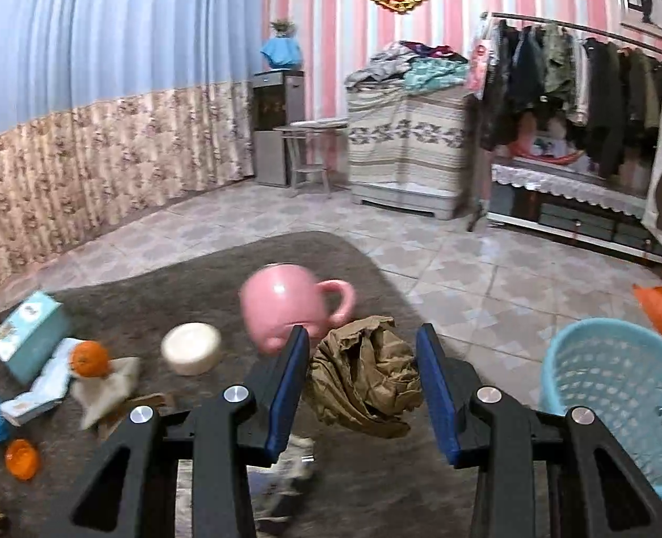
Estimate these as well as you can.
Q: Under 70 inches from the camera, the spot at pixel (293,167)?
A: no
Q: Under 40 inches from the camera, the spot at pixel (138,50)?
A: no
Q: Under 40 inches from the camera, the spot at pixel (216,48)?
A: no
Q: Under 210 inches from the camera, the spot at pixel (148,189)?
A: yes
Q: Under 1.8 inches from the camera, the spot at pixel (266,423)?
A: no
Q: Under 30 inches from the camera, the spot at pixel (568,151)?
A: no
